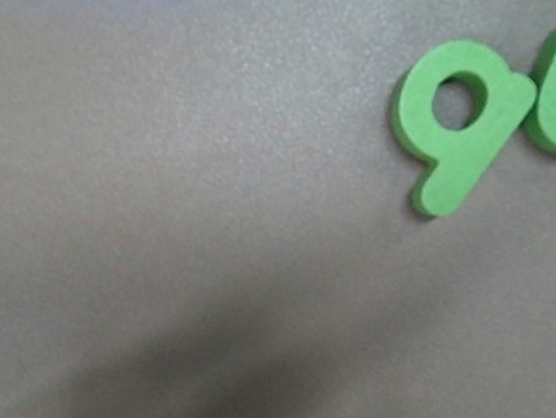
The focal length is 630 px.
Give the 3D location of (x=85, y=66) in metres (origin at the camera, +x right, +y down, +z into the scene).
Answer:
(-0.040, -0.030, 0.133)

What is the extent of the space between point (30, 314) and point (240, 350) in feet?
0.155

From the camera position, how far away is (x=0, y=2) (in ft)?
0.430

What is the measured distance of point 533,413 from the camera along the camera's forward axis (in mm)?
142

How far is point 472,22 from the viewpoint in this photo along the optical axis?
0.138 meters

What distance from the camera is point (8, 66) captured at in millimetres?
132

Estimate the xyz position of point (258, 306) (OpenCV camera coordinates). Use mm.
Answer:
(-4, 21, 137)

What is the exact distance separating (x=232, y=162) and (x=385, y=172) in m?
0.033

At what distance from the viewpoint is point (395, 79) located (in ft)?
0.450

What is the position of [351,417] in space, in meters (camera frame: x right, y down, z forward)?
(0.016, 0.047, 0.139)

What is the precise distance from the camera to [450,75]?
133 mm

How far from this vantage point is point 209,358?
0.137 m

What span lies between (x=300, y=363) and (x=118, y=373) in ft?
0.134

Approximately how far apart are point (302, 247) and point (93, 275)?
0.046 metres

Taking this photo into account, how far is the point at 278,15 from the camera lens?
5.32 inches

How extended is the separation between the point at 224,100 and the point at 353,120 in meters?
0.027

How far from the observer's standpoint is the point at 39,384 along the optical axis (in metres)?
0.134

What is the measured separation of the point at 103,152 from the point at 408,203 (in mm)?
66
